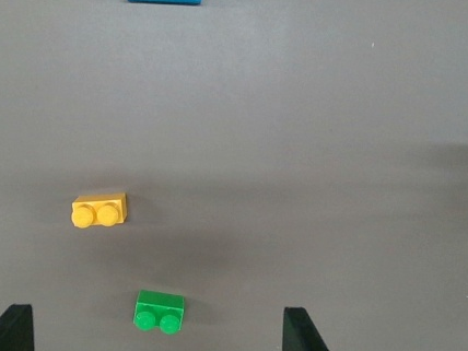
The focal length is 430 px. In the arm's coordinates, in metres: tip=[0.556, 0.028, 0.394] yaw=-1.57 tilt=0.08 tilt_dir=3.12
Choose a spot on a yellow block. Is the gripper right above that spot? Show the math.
Yellow block: pixel (92, 210)
Where the gripper would land: (179, 152)
Offset right in the picture ≈ -0.108 m
Offset up in the picture ≈ -0.064 m
Picture right, in the arm's axes = (cos(yaw), sin(yaw)) = (cos(-1.57), sin(-1.57)) = (0.001, -1.000)
Picture up, in the arm's axes = (-sin(yaw), cos(yaw)) = (1.000, 0.001)
Move = offset right · picture right + offset up · picture up = -0.108 · (0.001, -1.000) + (-0.064) · (1.000, 0.001) = (-0.064, 0.108) m
New position = tip + move = (0.556, 0.028) + (-0.064, 0.108) = (0.492, 0.136) m
Length of the move = √((-0.064)² + 0.108²) = 0.126 m
Lined up (within 0.02 m)? 0.126 ≥ 0.02, so no
